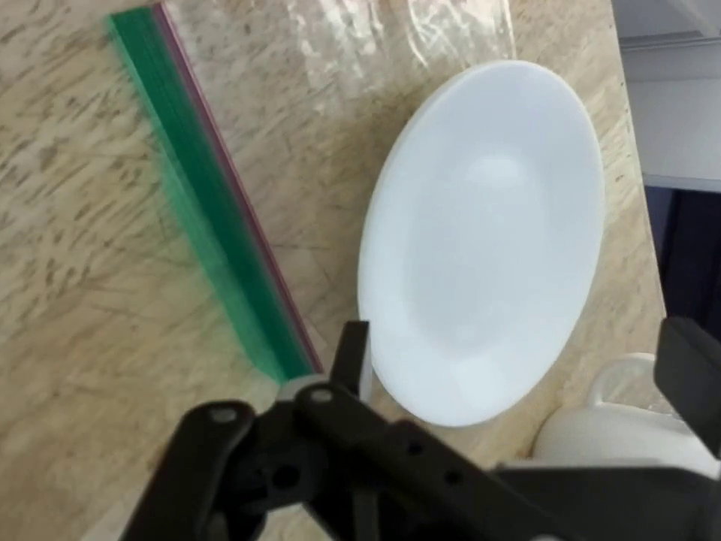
[INFO] depth of the surface at x=168, y=63: 17 centimetres
[INFO] measured depth of the green seal located at x=206, y=180: 19 centimetres
[INFO] the surface at x=356, y=232 depth: 23 centimetres
[INFO] est. distance the surface at x=164, y=45 to the green seal located at x=206, y=180: 4 centimetres
[INFO] the surface at x=4, y=422 vs the surface at x=263, y=309 farther: The surface at x=263, y=309
